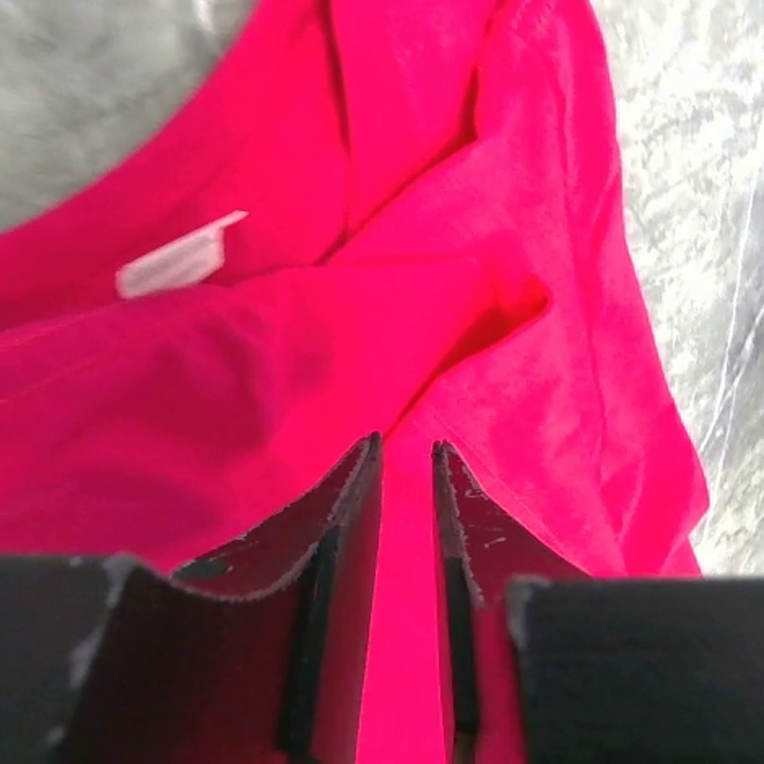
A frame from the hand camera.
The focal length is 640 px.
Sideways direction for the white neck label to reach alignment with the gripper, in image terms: right.
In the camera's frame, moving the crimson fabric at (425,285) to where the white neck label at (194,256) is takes 6 centimeters left, 0 centimeters up and 4 centimeters back.
